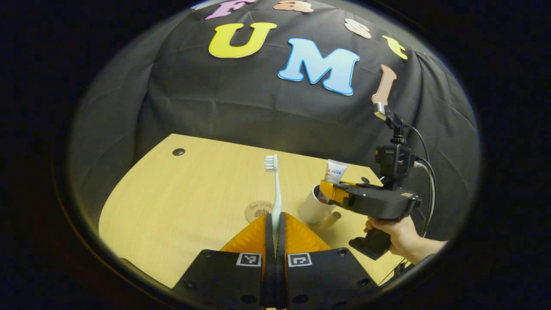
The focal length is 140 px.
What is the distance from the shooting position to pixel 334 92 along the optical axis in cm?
61.5

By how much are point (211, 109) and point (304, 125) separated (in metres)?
0.536

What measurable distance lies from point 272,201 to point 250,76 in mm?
667

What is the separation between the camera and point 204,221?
0.301m

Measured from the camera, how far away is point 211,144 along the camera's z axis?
0.626 m

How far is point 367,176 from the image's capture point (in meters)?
0.697

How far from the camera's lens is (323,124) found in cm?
71.6

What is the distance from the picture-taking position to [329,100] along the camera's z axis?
2.111ft

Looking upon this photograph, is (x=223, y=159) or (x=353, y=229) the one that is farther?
(x=223, y=159)

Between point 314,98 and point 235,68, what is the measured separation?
0.460 metres

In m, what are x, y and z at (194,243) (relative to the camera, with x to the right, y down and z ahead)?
(-0.198, 0.237, 0.233)

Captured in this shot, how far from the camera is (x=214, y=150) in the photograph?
58.8 centimetres

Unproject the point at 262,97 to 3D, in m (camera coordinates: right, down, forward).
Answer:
(-0.063, -0.360, 0.648)

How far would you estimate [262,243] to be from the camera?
0.258 ft

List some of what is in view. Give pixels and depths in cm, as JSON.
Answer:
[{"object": "coaster", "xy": [258, 211], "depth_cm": 37.5}, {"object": "white cup", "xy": [313, 209], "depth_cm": 33.8}]

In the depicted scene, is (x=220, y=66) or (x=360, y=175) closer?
(x=220, y=66)

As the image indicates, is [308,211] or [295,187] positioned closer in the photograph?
[308,211]

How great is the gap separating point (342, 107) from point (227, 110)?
2.070 ft
